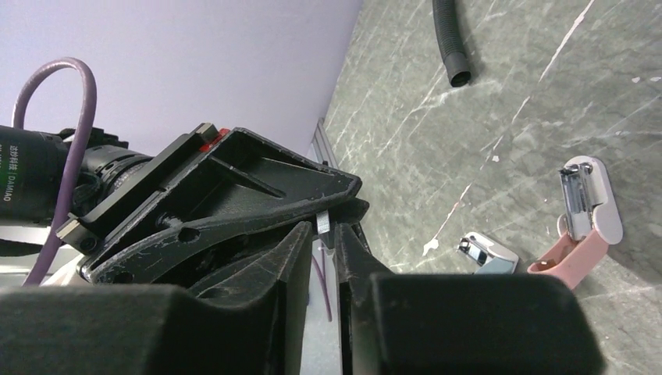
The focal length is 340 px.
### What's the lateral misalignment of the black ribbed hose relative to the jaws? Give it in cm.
13.2 cm right.

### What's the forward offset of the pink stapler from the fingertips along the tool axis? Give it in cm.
Approx. 4.1 cm.

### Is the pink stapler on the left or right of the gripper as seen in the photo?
Right.

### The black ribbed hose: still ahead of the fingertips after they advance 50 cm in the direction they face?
No.

